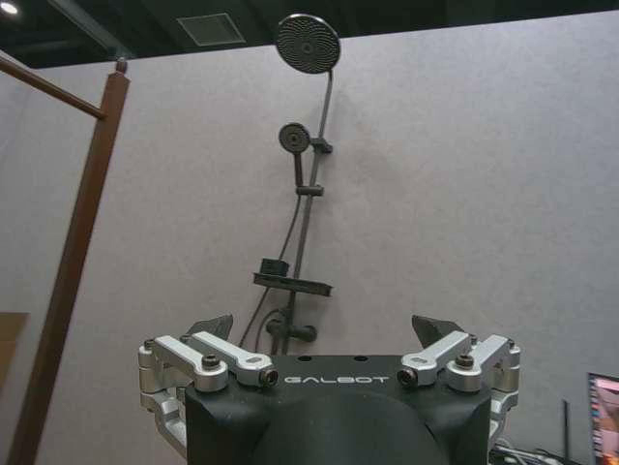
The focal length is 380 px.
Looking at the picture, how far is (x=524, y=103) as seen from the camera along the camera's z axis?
1.335 meters

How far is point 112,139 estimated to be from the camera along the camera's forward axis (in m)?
0.852

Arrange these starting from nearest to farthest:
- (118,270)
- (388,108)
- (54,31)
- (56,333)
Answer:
(56,333)
(388,108)
(118,270)
(54,31)

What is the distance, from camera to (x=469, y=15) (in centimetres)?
330.5

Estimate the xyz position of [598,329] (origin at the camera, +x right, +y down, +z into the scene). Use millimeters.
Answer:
(889, 288, 1136)

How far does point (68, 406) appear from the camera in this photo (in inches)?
65.67

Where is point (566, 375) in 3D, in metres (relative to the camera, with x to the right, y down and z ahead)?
(0.793, 0.426, 1.137)

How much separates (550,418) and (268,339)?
37.17 inches

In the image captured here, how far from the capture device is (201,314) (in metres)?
1.562

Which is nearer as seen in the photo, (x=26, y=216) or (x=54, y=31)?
(x=26, y=216)

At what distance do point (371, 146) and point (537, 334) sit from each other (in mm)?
863

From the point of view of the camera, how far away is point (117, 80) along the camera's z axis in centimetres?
86.0

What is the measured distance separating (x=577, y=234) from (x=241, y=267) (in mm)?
1196

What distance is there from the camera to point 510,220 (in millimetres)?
1273

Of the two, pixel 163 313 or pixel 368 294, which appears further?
pixel 163 313

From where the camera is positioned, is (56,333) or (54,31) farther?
(54,31)

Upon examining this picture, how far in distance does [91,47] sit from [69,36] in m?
0.245

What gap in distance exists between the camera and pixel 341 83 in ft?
5.186

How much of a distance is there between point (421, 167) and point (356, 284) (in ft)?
1.632

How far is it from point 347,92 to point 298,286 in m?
0.829

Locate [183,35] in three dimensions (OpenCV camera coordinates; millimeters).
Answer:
(-1255, -2058, 3875)

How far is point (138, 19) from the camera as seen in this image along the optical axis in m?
3.757

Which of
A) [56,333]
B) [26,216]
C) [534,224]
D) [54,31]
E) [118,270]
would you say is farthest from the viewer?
[54,31]
